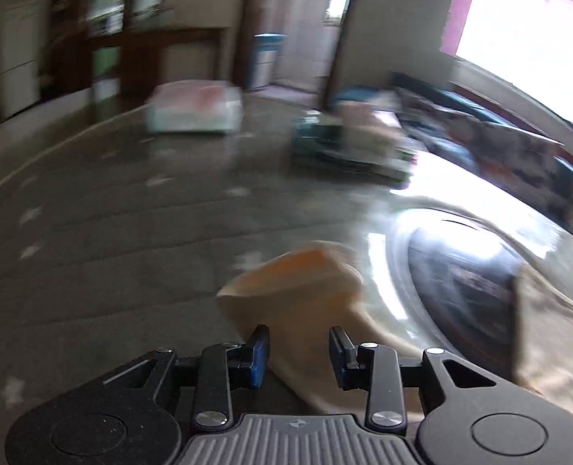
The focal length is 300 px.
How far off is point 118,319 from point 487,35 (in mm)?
3063

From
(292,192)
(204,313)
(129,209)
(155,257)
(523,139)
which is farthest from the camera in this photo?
(523,139)

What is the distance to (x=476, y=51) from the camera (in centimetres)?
190.8

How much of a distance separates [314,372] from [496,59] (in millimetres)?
3007

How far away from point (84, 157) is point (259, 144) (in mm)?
235

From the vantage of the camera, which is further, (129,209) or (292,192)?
(292,192)

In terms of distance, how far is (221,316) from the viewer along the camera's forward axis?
0.601 ft

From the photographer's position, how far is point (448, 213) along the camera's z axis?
1.170 feet

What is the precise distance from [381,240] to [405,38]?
198.5cm

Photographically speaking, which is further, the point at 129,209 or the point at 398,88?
the point at 398,88

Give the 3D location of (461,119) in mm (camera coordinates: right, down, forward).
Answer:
(1065, -727, 1551)

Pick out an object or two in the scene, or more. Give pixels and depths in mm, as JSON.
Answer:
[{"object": "tissue box", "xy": [354, 145], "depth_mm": 408}, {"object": "dark round inset", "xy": [460, 283], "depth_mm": 254}, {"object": "white wrapped pack", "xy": [194, 109], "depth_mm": 370}]

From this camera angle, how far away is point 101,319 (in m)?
0.163

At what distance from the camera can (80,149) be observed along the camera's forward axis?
32.8cm

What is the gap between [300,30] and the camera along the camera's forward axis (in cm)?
359.7

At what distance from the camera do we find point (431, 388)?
7.1cm

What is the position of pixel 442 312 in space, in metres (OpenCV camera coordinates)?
(0.131, 0.065, 0.222)

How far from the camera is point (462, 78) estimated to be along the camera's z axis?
77.93 inches
